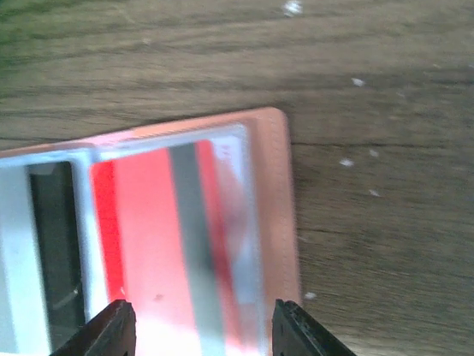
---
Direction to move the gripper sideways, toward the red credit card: left.
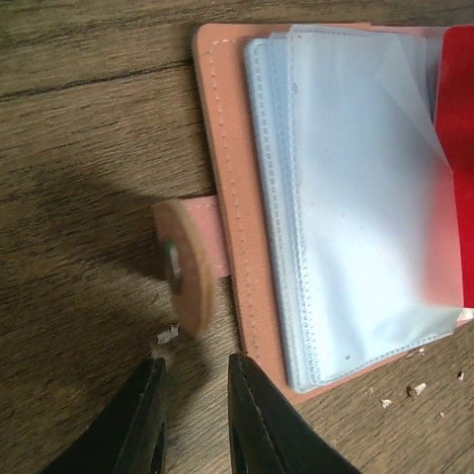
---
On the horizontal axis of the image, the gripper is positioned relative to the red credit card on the left.
